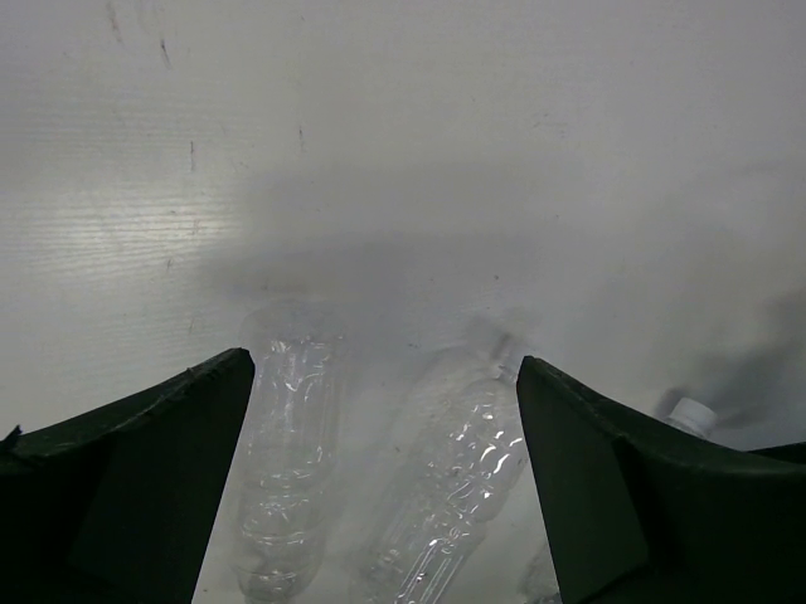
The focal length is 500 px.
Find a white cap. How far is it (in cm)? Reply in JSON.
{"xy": [689, 414], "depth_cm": 40.0}
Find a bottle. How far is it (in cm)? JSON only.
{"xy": [295, 336], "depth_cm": 31.5}
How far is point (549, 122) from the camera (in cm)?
33.9
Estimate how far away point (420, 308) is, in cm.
33.5
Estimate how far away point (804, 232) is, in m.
0.424
